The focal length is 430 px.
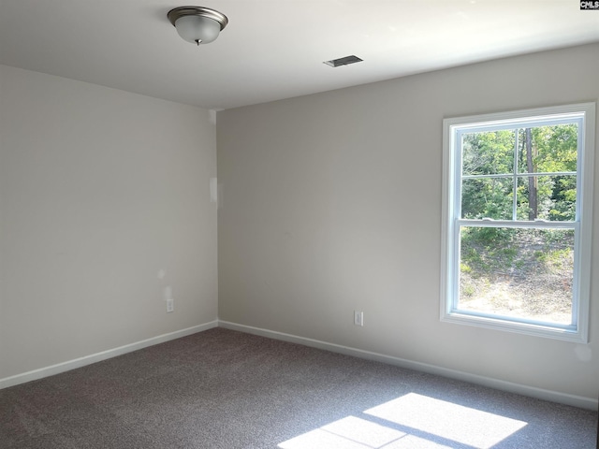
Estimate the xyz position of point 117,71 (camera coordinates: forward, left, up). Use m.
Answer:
(3.44, 1.45, 1.22)

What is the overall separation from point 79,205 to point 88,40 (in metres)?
1.48

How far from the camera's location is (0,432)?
2.64 meters

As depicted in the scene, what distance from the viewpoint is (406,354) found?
367 cm

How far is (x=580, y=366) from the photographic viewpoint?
2922mm

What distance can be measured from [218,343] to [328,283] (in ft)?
4.21

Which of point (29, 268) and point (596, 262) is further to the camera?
point (29, 268)

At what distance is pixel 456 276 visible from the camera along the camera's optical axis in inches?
137

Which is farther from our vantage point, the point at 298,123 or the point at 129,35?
the point at 298,123

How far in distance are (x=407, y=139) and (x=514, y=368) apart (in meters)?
1.94

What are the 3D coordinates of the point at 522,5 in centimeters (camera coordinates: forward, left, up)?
(229, -118, 116)

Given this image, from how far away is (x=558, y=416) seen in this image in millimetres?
2812

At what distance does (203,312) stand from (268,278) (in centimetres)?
90

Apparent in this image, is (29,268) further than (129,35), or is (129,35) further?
(29,268)

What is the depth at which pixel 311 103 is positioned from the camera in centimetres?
417

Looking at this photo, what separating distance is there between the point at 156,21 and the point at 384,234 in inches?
93.2

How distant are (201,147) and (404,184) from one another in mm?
2355

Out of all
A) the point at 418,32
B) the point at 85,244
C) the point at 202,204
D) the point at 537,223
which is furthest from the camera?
the point at 202,204

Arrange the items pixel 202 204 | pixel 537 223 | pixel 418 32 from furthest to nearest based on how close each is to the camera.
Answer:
pixel 202 204
pixel 537 223
pixel 418 32

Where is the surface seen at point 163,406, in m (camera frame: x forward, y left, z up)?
(2.99, 0.94, -1.26)

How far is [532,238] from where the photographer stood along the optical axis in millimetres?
3188

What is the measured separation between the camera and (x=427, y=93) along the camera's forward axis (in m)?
3.50

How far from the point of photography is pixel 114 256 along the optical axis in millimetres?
3986
